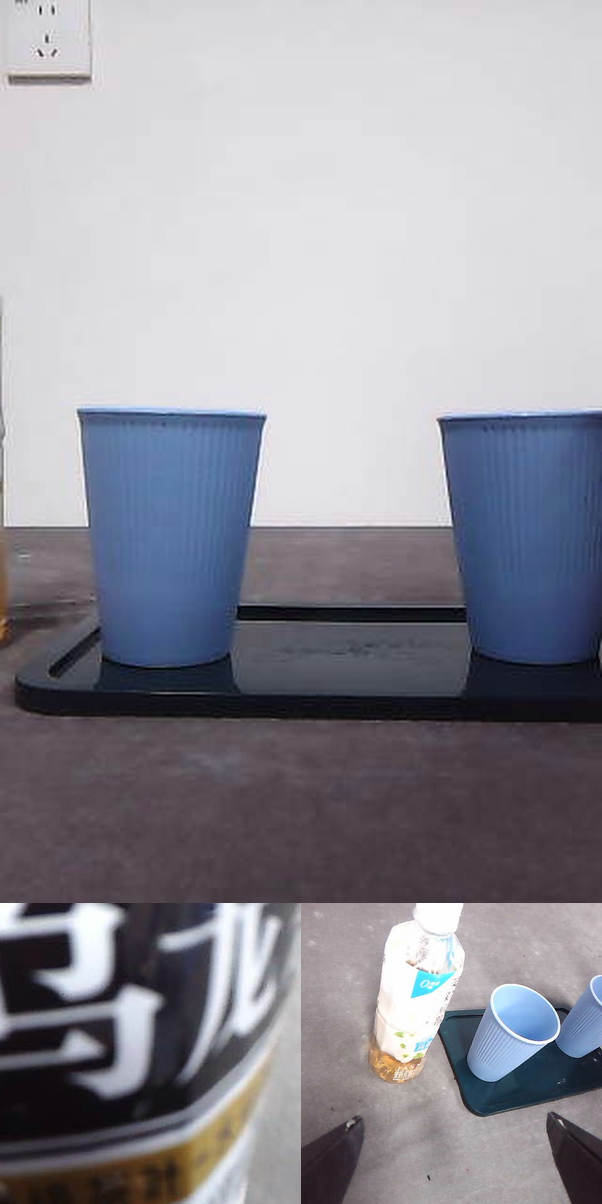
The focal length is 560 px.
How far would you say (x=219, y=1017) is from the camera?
0.052 metres

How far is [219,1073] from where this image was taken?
0.180 feet

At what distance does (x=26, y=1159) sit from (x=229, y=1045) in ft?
0.072

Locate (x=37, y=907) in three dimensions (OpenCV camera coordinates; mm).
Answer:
(-8, -10, 40)

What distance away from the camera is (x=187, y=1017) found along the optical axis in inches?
1.92

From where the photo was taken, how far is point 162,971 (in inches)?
1.79

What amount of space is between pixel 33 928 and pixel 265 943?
0.022 metres

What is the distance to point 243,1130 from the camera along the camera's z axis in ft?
0.218

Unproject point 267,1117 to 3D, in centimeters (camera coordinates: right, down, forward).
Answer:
(5.7, 3.2, 28.4)

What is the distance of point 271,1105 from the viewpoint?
290mm

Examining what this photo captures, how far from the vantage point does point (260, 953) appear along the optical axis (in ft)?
0.172

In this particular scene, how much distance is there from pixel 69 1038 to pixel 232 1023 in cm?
1.7

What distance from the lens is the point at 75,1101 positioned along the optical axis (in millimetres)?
48

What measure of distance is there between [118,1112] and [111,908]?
0.018 meters

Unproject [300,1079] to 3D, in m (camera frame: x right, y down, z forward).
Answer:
(0.078, 0.014, 0.304)

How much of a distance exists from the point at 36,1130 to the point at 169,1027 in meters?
0.015

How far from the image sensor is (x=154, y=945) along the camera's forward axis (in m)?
0.044
